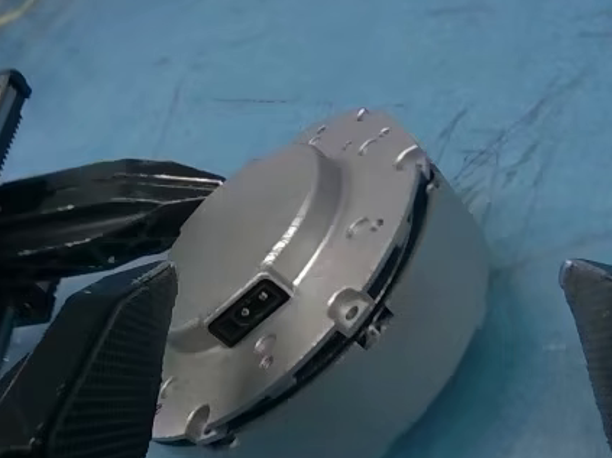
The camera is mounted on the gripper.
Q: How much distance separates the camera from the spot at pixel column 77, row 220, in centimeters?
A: 15.6 cm or so.
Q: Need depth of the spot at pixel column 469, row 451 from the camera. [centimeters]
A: Its depth is about 12.9 cm.
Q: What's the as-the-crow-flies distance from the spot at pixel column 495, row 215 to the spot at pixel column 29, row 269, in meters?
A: Somewhere around 0.133 m.
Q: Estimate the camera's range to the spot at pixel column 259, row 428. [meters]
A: Its depth is about 0.105 m.
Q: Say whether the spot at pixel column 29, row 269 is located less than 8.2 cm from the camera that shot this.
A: no
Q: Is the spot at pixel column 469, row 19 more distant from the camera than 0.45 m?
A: no
